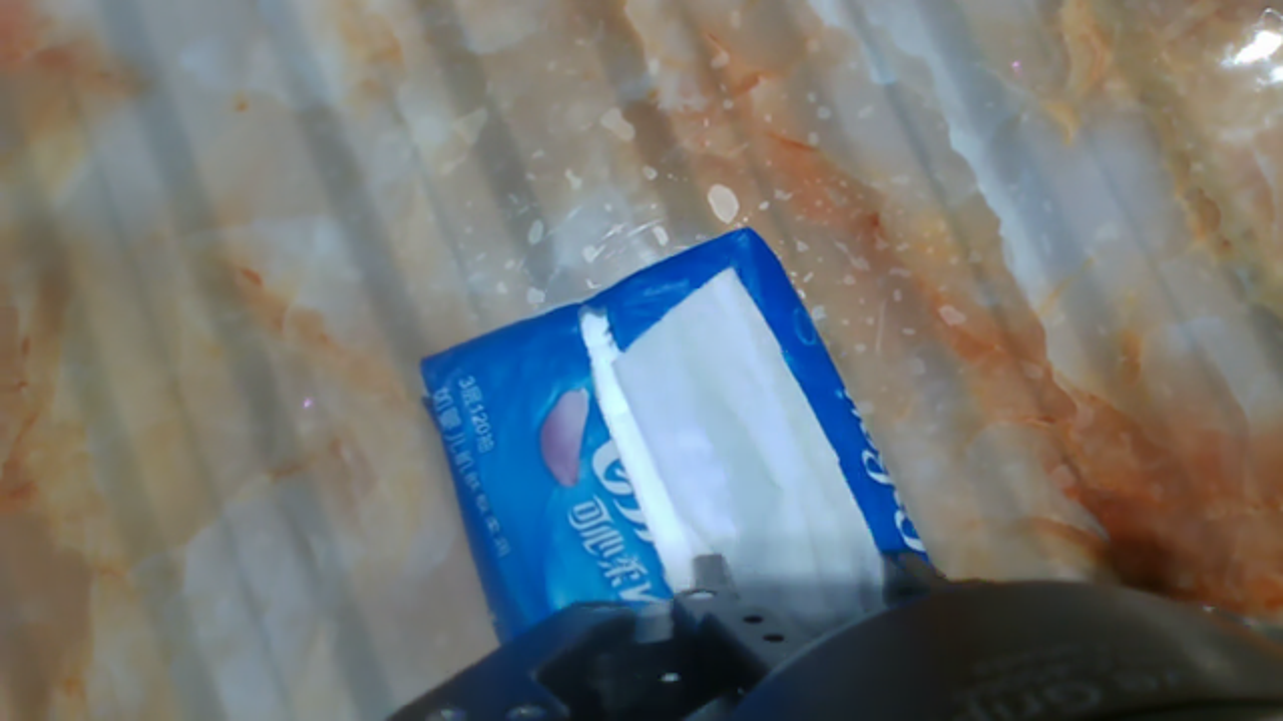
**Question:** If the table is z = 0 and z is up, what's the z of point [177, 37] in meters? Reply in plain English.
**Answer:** Measured up from the table, point [177, 37] is at 0.000 m.

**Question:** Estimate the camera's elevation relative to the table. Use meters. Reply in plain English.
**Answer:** The lens's height over the table is 0.258 m.

